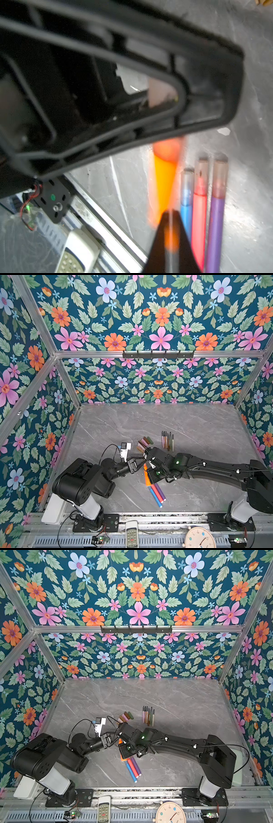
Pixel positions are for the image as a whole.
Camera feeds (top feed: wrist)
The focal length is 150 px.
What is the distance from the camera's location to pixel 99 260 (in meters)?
0.261

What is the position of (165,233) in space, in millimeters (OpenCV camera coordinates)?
(15, 44, 73)

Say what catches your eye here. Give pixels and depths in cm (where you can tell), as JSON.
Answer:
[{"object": "orange pen", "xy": [164, 184]}, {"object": "blue pen", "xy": [186, 205], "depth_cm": 17.4}]

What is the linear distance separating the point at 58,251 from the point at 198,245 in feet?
0.848

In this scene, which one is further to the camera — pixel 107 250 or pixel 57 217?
pixel 57 217

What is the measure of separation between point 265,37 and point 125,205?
0.260m

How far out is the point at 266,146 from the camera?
0.441ft

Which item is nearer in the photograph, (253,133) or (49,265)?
(253,133)

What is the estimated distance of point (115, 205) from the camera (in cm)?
24.6

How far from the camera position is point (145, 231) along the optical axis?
0.221 meters

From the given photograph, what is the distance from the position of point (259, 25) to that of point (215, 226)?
206mm

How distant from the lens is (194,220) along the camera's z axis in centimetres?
16.9

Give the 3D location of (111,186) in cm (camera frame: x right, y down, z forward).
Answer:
(-3.5, 7.1, 24.8)

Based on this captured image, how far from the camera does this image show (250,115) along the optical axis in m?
0.140

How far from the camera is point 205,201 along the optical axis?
162 mm

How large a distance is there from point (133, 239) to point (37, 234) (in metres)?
0.209

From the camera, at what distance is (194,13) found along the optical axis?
0.532 feet
